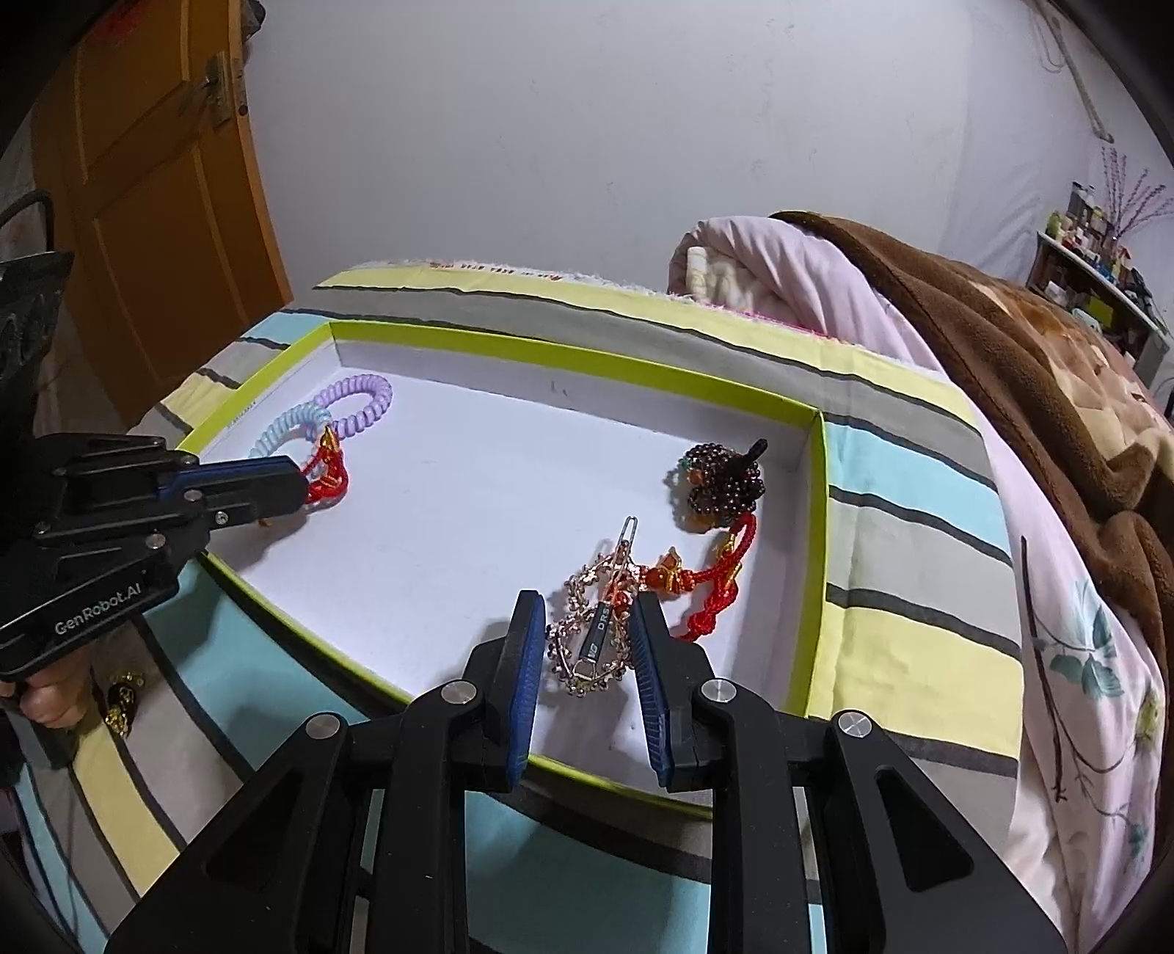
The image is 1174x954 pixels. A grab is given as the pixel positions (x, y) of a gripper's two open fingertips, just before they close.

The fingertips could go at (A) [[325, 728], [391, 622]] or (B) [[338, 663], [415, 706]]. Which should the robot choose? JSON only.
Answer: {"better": "A", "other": "too_narrow"}

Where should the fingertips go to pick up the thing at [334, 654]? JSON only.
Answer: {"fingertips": [[295, 675], [333, 614]]}

